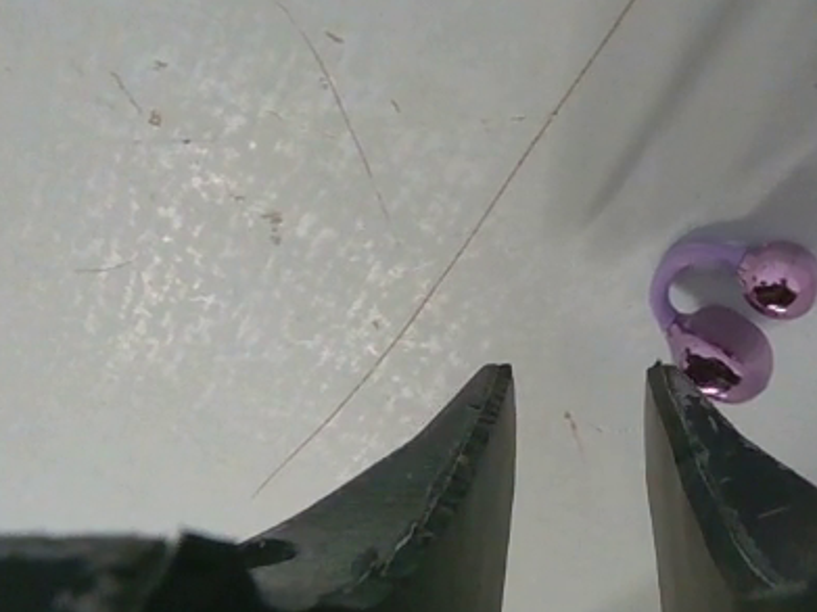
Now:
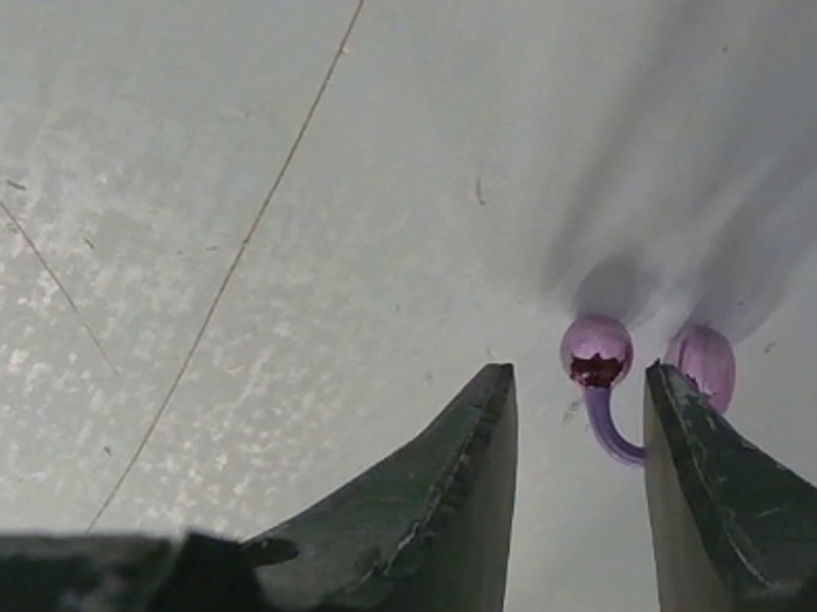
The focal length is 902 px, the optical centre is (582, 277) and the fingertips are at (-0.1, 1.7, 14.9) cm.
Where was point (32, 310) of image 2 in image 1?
[328, 172]
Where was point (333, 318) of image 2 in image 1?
[622, 208]
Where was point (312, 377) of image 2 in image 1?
[591, 267]
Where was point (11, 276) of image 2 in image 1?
[314, 135]
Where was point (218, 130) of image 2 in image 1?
out of view
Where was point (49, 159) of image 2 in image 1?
[371, 11]
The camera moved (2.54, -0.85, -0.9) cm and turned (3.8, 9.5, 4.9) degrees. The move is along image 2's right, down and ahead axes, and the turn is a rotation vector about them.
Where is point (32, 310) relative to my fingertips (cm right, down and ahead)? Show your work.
Same point in image 1: (328, 172)
Lens distortion: small
With the camera's turn undone = (328, 172) rotated by (-3.8, -9.5, -4.9) degrees = (153, 258)
Disparity in x = 153 - 32 = 121 px
Pixels from centre = 153 - 582 = -429 px
Depth = (focal length * move right - pixels from centre * move ahead) / disparity = (902 * 2.54 - (-429) * (-0.9)) / 121 = (2291.08 - 386.1) / 121 = 1904.98 / 121 = 15.7 cm
Right of the camera = (x - centre x) * depth / focal length = (32 - 582) * 15.7 / 902 = -9.6 cm
Down from the camera = (y - centre y) * depth / focal length = (310 - 277) * 15.7 / 902 = 0.6 cm
From the fingertips = (right, down, depth) - fingertips = (-9.6, 0.6, 15.7) - (-0.1, 1.7, 14.9) = (-9.5, -1.1, 0.8) cm
Would closing now pinch that exact spot? no
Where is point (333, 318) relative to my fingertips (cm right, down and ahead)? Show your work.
Same point in image 1: (622, 208)
Lens distortion: small
With the camera's turn undone = (622, 208) rotated by (-3.8, -9.5, -4.9) degrees = (469, 271)
Disparity in x = 469 - 333 = 136 px
Pixels from centre = 469 - 582 = -113 px
Depth = (focal length * move right - pixels from centre * move ahead) / disparity = (902 * 2.54 - (-113) * (-0.9)) / 136 = (2291.08 - 101.7) / 136 = 2189.38 / 136 = 16.1 cm
Right of the camera = (x - centre x) * depth / focal length = (333 - 582) * 16.1 / 902 = -4.4 cm
Down from the camera = (y - centre y) * depth / focal length = (318 - 277) * 16.1 / 902 = 0.7 cm
From the fingertips = (right, down, depth) - fingertips = (-4.4, 0.7, 16.1) - (-0.1, 1.7, 14.9) = (-4.3, -1.0, 1.2) cm
Would closing now pinch that exact spot? maybe
